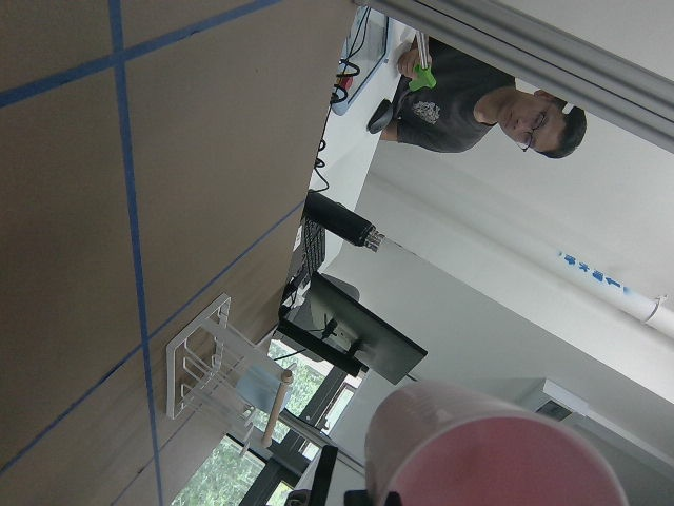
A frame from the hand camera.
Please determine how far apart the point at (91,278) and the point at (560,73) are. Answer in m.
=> Approx. 0.55 m.
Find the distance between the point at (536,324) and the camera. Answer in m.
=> Approx. 2.40 m.
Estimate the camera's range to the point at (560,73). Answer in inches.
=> Approx. 22 in.
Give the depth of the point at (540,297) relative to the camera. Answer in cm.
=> Approx. 251 cm.
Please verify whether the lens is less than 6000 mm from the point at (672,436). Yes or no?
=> Yes.
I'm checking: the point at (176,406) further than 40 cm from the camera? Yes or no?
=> Yes.
